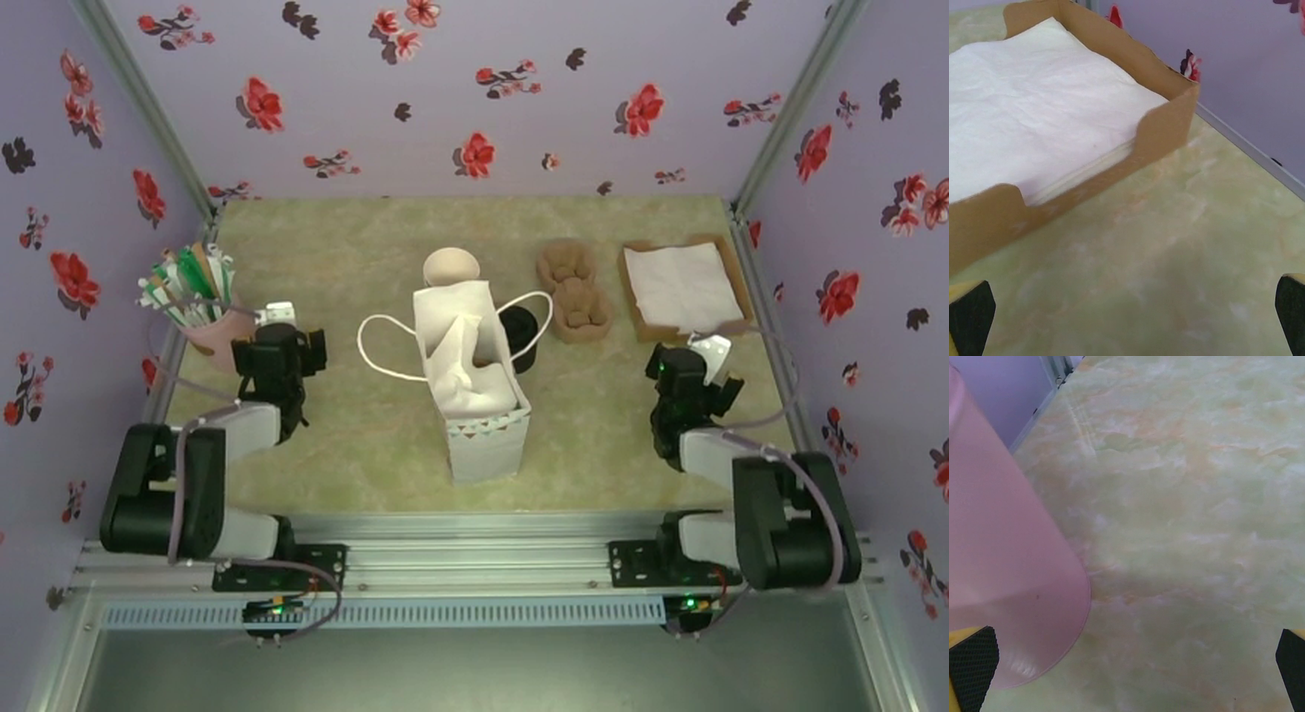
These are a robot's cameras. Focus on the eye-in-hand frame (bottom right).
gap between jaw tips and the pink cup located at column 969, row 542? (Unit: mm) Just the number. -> 64
